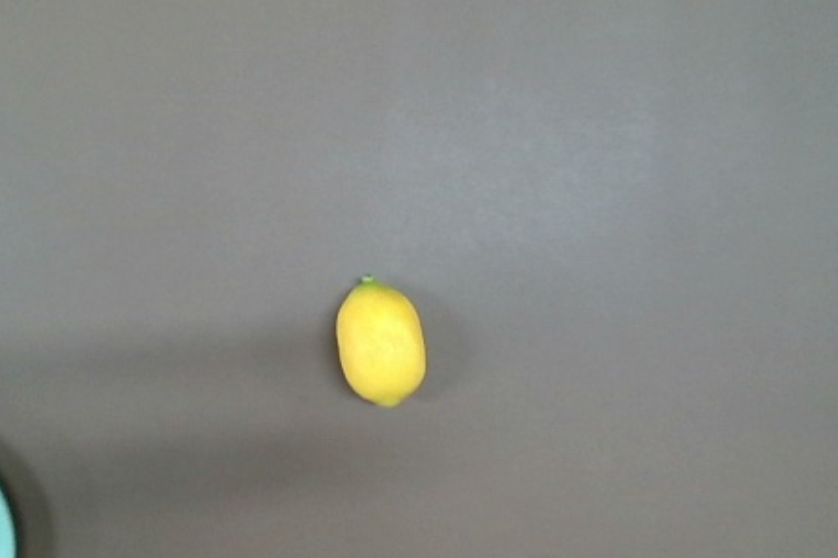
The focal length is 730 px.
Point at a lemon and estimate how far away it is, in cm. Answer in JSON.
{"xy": [379, 336], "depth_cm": 48.8}
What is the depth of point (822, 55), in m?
0.515
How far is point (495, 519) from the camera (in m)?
0.557
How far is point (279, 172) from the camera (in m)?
0.530
